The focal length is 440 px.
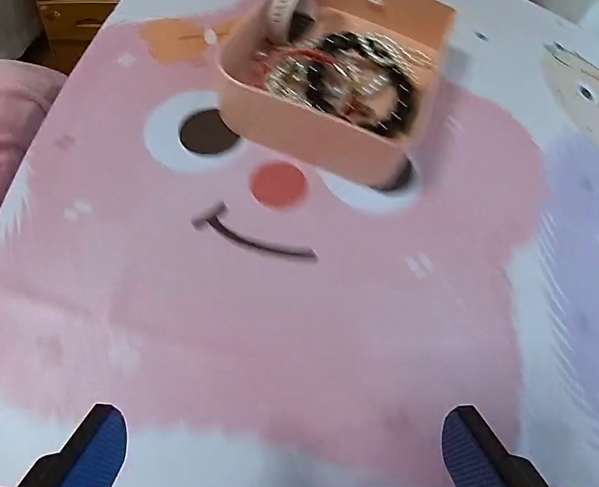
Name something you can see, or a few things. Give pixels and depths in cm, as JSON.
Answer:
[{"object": "peach-pink open box", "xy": [282, 111], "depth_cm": 24.1}, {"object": "pale watch strap", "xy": [293, 3], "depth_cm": 27.5}, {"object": "cartoon-printed table", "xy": [253, 338], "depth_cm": 22.0}]

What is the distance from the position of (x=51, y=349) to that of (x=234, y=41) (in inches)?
8.21

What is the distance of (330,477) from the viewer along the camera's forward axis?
19.4 cm

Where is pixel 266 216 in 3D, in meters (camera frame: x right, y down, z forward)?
(-0.018, -0.015, 0.251)

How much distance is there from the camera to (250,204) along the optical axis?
0.253 metres

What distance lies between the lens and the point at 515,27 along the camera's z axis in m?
0.402

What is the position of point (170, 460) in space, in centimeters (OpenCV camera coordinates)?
(-6.1, 10.3, 18.7)

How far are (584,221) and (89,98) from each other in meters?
0.375

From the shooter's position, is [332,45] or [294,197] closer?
[294,197]

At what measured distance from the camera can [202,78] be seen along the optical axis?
0.293 m

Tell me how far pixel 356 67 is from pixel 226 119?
0.101 meters

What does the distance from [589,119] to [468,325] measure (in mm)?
276

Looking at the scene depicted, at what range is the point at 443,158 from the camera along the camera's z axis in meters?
0.292

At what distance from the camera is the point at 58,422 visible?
18.6 centimetres

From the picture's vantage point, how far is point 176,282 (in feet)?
0.744

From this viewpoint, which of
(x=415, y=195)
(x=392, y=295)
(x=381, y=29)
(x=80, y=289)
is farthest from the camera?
(x=381, y=29)

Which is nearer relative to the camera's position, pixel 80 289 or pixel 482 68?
pixel 80 289

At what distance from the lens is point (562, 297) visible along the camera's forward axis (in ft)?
0.850
